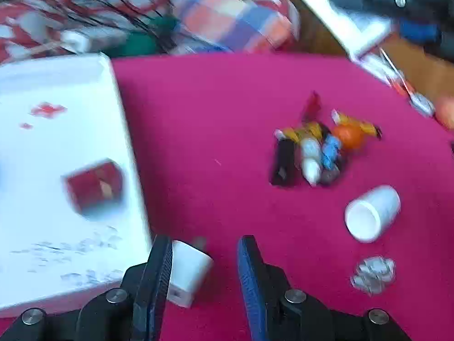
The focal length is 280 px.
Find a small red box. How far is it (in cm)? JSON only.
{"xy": [98, 184], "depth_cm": 19.1}
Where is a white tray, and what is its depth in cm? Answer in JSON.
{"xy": [12, 246], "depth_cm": 16.6}
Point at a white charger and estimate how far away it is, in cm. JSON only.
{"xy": [189, 266], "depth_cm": 16.0}
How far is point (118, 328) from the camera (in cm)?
7.1
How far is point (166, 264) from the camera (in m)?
0.100
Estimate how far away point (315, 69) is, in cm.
52.0
